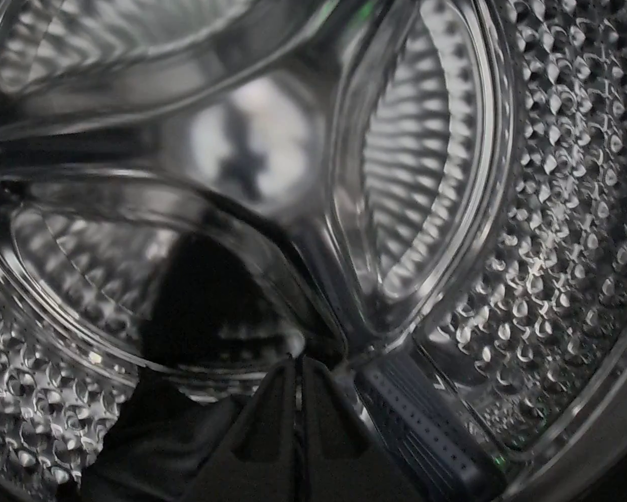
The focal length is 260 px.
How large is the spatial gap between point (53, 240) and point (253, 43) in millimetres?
200

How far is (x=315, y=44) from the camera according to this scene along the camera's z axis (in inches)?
4.97

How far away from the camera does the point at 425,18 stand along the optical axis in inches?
5.97

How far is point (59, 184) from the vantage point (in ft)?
0.42

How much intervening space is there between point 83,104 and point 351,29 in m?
0.17

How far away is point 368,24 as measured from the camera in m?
0.13

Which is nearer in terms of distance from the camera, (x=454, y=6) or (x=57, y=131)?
(x=57, y=131)

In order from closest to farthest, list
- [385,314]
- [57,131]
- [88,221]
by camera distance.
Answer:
[57,131] < [88,221] < [385,314]

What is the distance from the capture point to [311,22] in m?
0.12

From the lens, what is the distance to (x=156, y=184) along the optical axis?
0.14 meters

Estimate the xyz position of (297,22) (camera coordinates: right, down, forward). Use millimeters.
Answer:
(-7, -132, 118)

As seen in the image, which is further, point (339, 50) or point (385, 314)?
point (385, 314)

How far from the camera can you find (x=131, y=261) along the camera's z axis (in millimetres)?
165

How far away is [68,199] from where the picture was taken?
136 millimetres

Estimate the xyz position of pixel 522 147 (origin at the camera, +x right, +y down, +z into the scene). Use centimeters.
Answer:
(21.3, -9.7, 21.2)

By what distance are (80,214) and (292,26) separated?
0.19 meters

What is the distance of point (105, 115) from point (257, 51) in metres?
0.10
